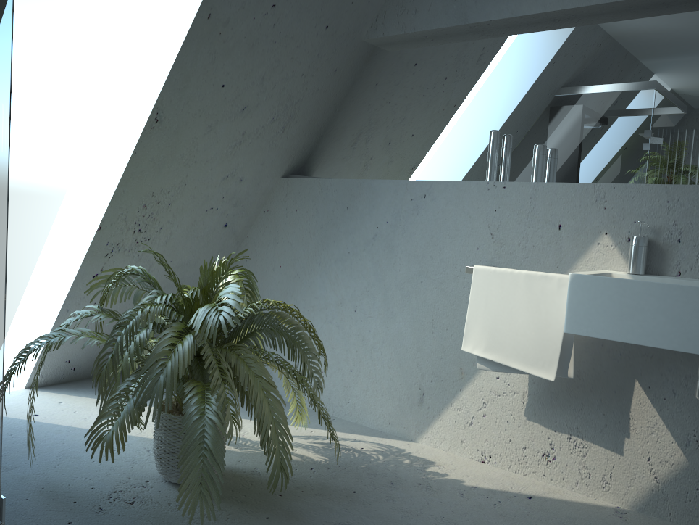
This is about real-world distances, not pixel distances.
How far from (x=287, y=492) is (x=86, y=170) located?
1.77 metres

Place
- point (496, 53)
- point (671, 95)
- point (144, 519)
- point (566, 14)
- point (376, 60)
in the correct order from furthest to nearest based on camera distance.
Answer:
1. point (376, 60)
2. point (496, 53)
3. point (566, 14)
4. point (671, 95)
5. point (144, 519)

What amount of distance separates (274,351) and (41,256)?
131 cm

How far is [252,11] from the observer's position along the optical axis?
2.67 meters

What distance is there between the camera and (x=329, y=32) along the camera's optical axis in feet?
9.93

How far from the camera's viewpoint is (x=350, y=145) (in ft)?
11.1

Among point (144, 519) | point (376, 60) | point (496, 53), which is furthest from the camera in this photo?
point (376, 60)

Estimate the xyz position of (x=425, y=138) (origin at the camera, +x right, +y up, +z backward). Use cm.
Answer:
(37, 60, -311)

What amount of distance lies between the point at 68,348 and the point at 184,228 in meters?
0.92

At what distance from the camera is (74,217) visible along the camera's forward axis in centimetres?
311

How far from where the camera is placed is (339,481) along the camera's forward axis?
2518 mm

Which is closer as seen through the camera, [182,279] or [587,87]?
[587,87]

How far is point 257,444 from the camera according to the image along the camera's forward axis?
2.86 metres

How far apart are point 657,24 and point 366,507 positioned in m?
2.12

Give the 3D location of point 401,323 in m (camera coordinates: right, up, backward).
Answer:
(0.25, -0.29, -3.06)

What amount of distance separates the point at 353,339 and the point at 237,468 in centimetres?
92

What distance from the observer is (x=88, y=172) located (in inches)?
119

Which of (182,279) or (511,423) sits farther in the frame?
(182,279)

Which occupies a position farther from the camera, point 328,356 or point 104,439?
point 328,356

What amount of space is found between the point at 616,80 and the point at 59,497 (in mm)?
2594

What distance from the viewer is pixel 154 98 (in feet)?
8.86

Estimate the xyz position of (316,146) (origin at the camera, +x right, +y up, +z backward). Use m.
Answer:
(-0.18, 0.64, -3.54)

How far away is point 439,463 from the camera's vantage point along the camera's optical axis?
2.78 m
